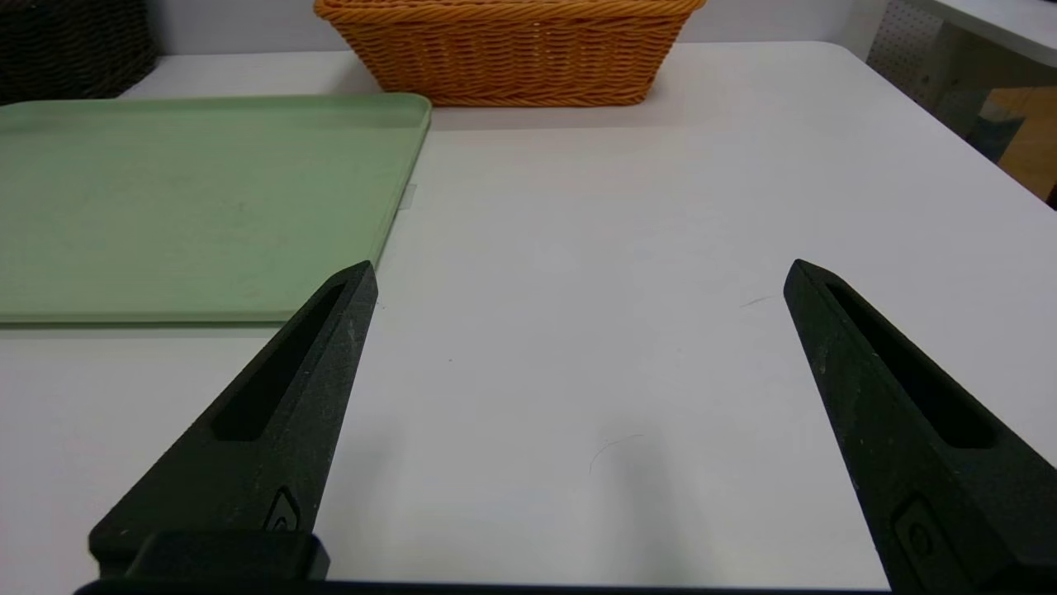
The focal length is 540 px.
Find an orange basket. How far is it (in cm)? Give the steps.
Location: (512, 57)
Endpoints: (355, 53), (668, 53)
Span in the image = 668 - 355 = 313 px
True span ~ 24.4 cm
Depth = focal length * true span / span in the image = 540 * 24.4 / 313 = 42.1 cm
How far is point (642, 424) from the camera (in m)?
0.216
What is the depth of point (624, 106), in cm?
45.0
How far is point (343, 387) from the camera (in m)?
0.100
